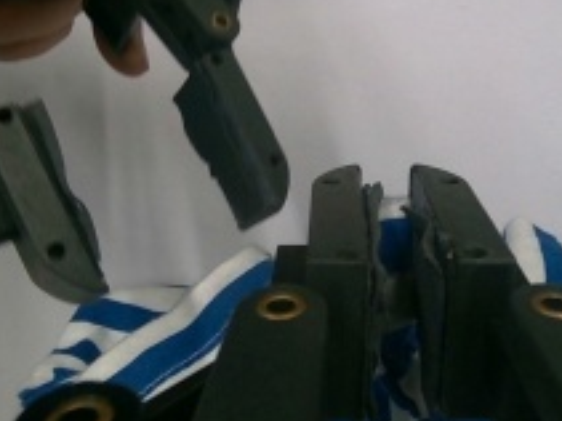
What's the depth to the surface at (x=435, y=249)? Measure in metres. Roughly is fine.
0.08 m
depth of the surface at (x=451, y=193)
Measure in metres. Roughly is fine.
0.09 m
Any idea how far the surface at (x=435, y=249) is from the surface at (x=430, y=323)? Measure in metres. Roughly is fine.
0.01 m
